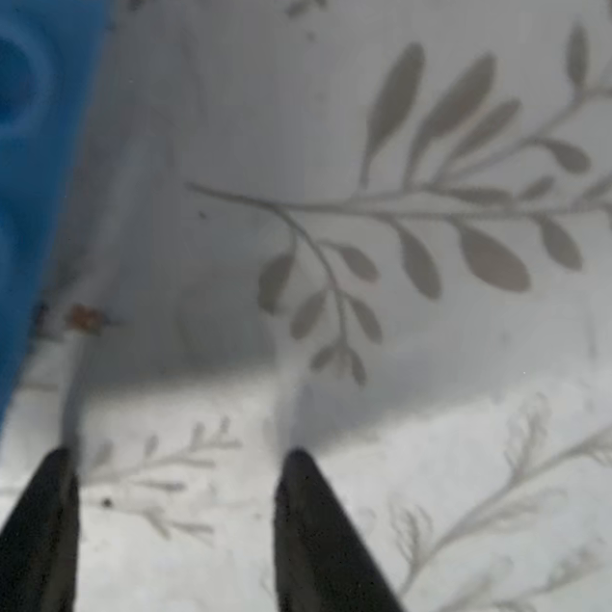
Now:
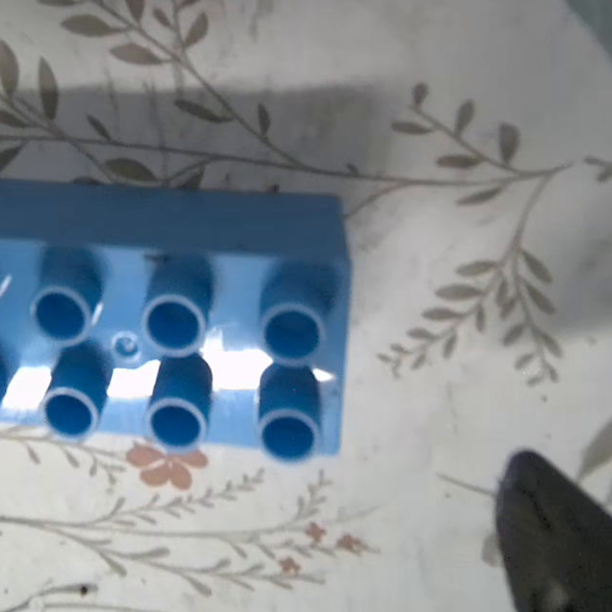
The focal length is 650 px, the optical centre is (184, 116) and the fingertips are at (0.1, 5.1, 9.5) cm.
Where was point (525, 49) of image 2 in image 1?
out of view
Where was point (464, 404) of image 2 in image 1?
[207, 61]
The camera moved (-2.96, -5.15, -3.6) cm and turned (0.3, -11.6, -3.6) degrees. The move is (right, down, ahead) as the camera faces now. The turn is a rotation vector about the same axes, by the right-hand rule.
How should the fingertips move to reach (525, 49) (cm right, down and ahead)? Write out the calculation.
Match in image 1: out of view, so can't triangulate
Estimated depth ≈ 9.2 cm
Right of the camera = (x - centre x) × depth / focal length = (525 - 184) × 9.2 / 650 = 4.8 cm
Down from the camera = (y - centre y) × depth / focal length = (49 - 116) × 9.2 / 650 = -0.9 cm
Offset = (right, down, depth) - fingertips = (4.8, -0.9, 9.2) - (0.1, 5.1, 9.5) = (4.7, -6.0, -0.3) cm
Between the fingers? no
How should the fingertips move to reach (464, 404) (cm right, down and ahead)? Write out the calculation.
Match in image 1: (207, 61)
Lens distortion: small
Corrected for the turn = (207, 61) rotated by (-0.3, 11.6, 3.6) degrees = (345, 69)
Shift in y = 69 - 404 = -335 px
Pixels from centre = 69 - 116 = -47 px
Depth = (focal length × move down - pixels from centre × move ahead) / shift = (650 × (-5.15) - (-47) × (-3.6)) / (-335) = (-3347.5 - 169.2) / (-335) = -3516.7 / (-335) = 10.5 cm
Right of the camera ≈ 4.5 cm
Down from the camera ≈ 4.3 cm
Offset = (right, down, depth) - fingertips = (4.5, 4.3, 10.5) - (0.1, 5.1, 9.5) = (4.4, -0.8, 1.0) cm
Between the fingers? maybe
